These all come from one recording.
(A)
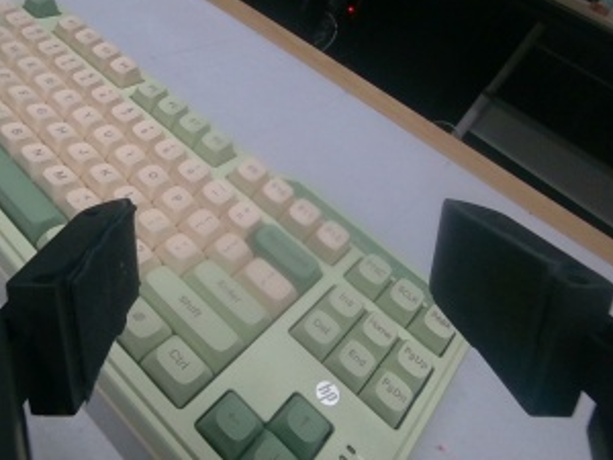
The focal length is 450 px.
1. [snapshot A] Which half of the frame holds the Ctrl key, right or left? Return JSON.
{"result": "left"}
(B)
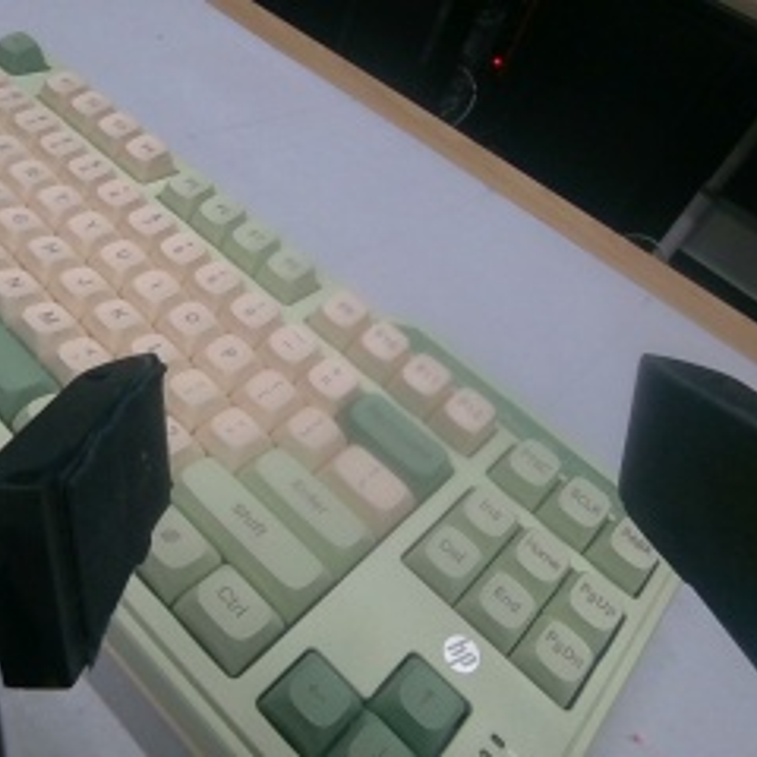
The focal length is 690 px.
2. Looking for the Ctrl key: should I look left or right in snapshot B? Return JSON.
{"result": "left"}
